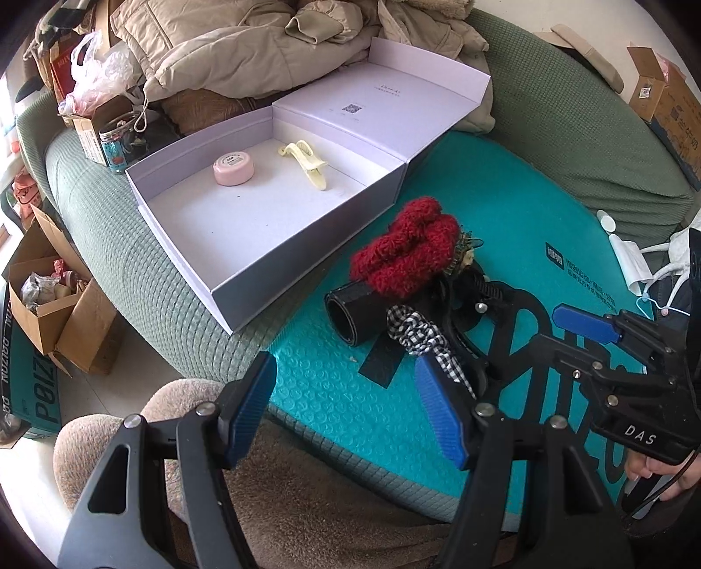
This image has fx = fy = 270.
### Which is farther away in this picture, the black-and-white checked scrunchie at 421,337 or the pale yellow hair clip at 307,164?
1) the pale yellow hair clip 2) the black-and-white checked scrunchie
1

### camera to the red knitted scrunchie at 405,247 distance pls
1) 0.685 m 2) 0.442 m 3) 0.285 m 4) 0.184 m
4

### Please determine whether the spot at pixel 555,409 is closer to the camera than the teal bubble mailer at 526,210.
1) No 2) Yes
2

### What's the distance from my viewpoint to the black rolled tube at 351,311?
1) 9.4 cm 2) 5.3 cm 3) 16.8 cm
3

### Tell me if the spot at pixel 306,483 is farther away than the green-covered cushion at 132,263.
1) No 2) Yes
1

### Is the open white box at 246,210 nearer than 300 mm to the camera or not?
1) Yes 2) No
1

